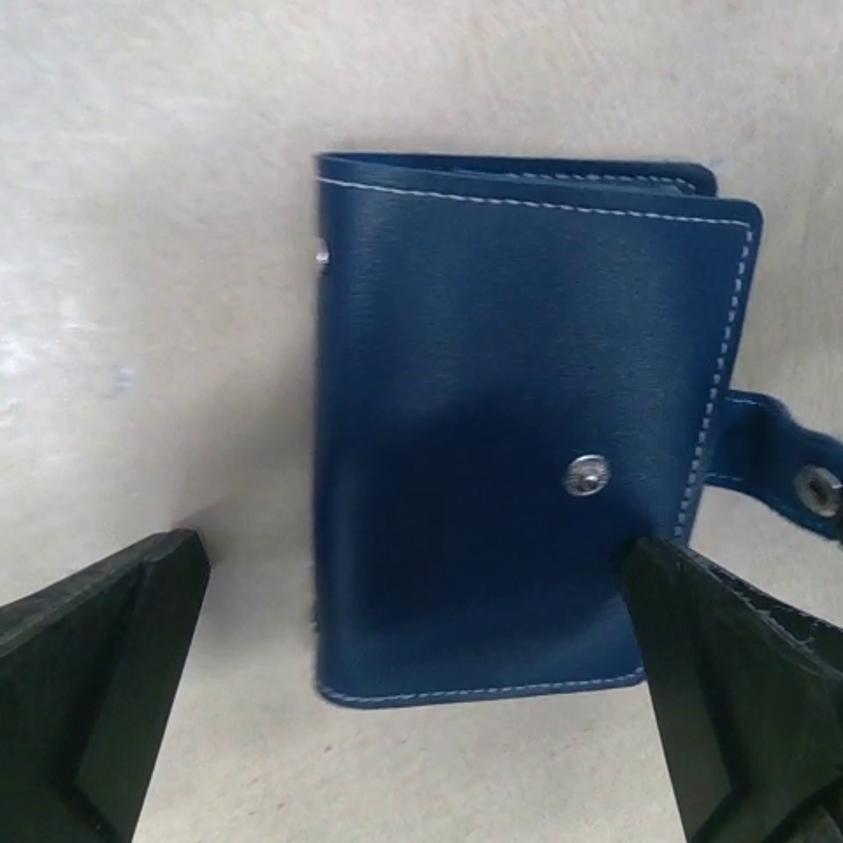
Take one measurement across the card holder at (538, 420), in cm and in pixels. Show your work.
Physical size ≈ 10.7 cm
Edge pixels: (590, 162), (590, 689)
Size in pixels = 689 - 162 = 527 px
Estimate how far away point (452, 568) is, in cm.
14.4
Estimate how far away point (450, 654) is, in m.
0.15
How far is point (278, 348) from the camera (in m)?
0.14
